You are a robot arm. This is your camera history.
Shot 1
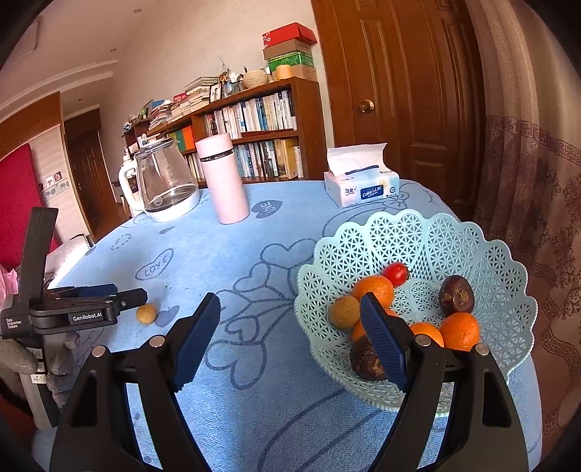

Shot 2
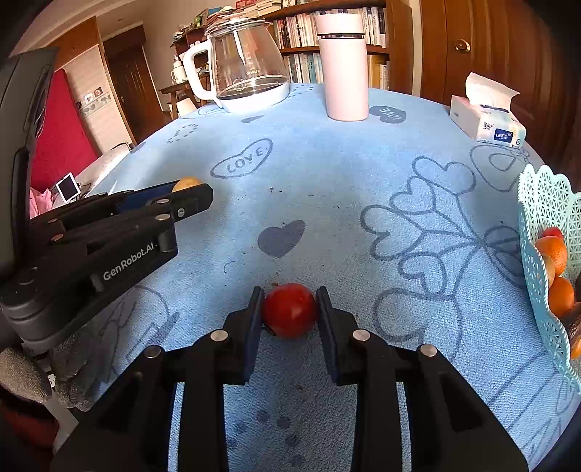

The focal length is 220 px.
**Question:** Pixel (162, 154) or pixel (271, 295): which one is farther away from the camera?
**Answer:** pixel (162, 154)

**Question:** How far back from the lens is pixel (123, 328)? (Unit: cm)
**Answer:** 12.5

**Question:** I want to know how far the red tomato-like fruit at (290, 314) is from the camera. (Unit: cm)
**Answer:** 10.4

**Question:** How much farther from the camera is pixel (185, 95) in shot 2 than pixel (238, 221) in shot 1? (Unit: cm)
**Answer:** 201.4

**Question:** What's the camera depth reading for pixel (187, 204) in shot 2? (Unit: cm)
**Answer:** 12.3

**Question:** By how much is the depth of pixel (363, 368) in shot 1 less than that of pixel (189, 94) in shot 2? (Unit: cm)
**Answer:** 230.2

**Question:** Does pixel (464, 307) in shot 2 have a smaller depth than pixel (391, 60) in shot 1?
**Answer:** yes

